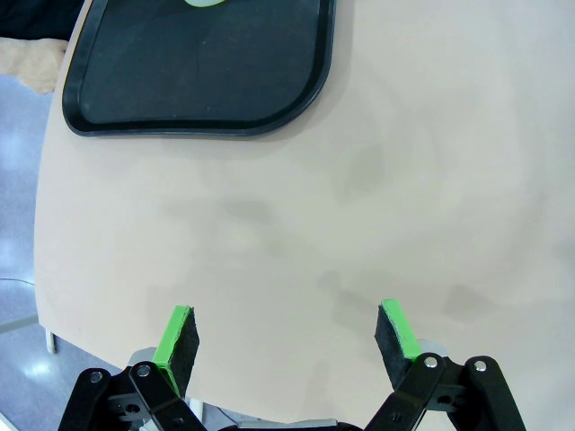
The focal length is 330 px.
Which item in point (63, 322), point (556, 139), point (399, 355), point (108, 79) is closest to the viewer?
point (399, 355)

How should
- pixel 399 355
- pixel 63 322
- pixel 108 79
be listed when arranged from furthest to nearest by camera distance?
pixel 63 322 > pixel 108 79 > pixel 399 355

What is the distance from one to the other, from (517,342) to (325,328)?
0.484 ft

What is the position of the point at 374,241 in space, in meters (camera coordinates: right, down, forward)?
(0.058, 0.014, 0.210)

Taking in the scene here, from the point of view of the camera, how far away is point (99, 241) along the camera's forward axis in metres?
0.264

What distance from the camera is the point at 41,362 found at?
1436 mm

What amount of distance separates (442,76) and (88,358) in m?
1.785

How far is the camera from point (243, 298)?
0.760 feet

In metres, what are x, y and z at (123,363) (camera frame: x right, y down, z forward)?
(-0.156, 0.135, 0.262)

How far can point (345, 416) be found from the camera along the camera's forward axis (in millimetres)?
215

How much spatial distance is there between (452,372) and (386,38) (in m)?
0.218

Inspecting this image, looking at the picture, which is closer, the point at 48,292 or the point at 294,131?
the point at 294,131

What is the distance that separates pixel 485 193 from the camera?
19.1 centimetres

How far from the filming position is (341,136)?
8.41 inches

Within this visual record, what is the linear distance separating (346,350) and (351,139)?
5.77 inches

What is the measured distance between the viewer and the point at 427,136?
0.657ft

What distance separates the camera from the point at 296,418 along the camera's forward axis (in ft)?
0.736

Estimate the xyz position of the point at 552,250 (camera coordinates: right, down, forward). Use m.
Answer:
(0.192, 0.022, 0.178)

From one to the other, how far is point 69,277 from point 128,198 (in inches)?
4.57

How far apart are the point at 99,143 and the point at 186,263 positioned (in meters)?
0.145

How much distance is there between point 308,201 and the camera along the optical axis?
8.64 inches

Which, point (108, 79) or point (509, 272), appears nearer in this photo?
point (509, 272)

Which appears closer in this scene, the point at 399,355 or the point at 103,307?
the point at 399,355
